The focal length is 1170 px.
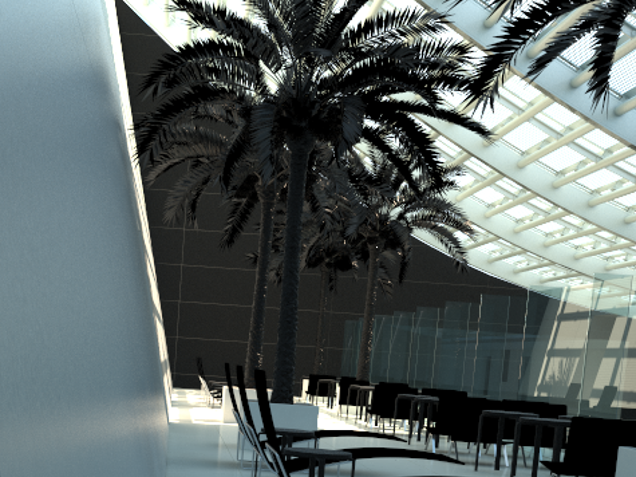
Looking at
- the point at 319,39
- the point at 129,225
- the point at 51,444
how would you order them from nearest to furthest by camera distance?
the point at 51,444, the point at 129,225, the point at 319,39

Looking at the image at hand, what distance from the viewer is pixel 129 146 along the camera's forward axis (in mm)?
22225

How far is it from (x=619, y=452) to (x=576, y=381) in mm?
6672

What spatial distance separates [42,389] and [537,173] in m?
27.4

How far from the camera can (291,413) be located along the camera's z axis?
1551 cm

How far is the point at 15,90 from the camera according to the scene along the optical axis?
2.91 meters

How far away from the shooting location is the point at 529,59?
2303 cm

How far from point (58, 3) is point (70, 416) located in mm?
3051

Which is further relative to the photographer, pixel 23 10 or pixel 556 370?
pixel 556 370

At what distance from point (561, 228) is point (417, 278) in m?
8.14

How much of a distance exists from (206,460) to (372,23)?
645cm

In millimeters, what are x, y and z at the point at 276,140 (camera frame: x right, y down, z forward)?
(-563, -1255, 15988)

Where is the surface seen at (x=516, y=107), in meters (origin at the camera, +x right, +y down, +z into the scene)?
(4.07, -2.59, 26.22)

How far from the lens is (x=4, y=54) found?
280 centimetres

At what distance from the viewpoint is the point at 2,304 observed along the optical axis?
6.66 ft

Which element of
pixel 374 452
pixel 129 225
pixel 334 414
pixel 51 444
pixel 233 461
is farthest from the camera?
pixel 334 414

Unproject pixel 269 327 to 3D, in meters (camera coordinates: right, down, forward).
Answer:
(-1.63, 3.02, 40.79)

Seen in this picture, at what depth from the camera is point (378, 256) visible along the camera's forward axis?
29788mm

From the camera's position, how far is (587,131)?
2472cm

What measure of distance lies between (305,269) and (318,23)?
2542cm

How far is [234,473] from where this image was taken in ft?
39.8

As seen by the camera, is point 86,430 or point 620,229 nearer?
point 86,430

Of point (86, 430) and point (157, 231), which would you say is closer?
point (86, 430)
